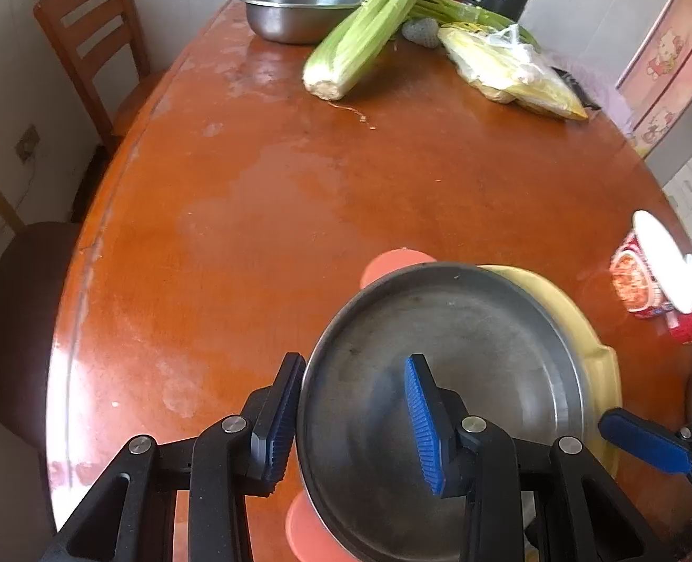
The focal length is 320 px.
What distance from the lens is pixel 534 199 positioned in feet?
0.834

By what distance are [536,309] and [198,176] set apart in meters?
0.222

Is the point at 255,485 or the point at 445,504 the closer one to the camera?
the point at 255,485

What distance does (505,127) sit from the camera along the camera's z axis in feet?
1.013

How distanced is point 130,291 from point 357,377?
13.7cm

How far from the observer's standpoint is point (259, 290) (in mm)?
172

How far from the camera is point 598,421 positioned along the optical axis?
0.359 ft

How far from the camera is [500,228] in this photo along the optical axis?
0.226 m

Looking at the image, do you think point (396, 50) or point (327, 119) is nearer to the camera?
point (327, 119)

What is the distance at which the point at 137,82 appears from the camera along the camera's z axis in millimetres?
800

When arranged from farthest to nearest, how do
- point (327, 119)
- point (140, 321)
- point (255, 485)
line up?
point (327, 119) > point (140, 321) > point (255, 485)

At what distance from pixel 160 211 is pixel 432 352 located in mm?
183

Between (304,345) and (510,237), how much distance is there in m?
0.171

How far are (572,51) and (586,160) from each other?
3.939ft

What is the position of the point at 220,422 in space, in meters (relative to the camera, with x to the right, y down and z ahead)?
(-0.035, 0.039, 0.079)

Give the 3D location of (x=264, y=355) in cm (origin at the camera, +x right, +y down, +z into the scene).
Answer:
(-4.1, 3.7, 15.6)

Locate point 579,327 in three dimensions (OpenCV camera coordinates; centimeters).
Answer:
(12.0, 2.5, 13.6)

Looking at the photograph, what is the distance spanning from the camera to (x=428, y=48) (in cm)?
39.2

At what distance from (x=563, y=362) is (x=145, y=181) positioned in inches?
11.01

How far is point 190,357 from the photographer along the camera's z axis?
0.487ft

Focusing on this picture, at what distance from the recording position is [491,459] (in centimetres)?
6.2

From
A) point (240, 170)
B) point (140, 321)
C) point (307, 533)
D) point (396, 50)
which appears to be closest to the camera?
point (307, 533)

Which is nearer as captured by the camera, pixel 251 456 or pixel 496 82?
pixel 251 456
